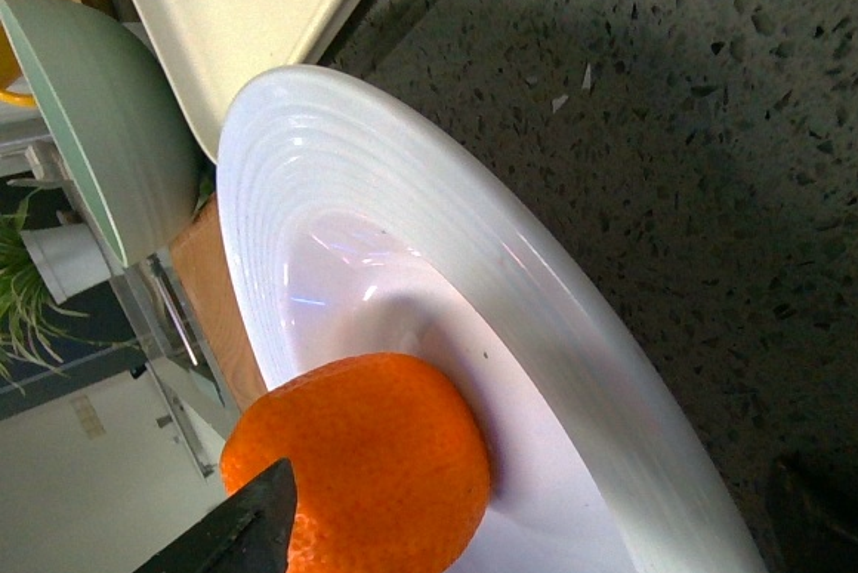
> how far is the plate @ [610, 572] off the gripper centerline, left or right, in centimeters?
Right 2.5 cm.
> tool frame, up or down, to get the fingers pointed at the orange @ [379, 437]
Down.
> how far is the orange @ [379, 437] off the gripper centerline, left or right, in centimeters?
Left 3.1 cm.
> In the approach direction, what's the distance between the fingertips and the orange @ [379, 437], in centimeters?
About 3.7 cm.
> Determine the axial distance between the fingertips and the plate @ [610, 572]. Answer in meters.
About 0.019 m.
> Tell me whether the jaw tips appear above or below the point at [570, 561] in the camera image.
Above.
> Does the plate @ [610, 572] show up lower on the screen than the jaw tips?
Yes.
